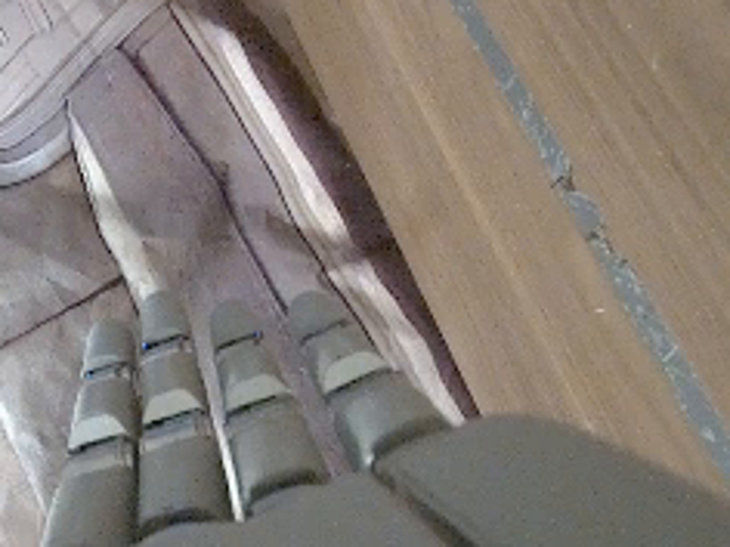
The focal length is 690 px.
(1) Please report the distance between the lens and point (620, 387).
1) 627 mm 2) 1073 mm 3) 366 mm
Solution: 3
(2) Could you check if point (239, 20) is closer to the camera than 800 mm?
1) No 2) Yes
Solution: 2
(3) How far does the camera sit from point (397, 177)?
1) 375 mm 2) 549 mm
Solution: 2
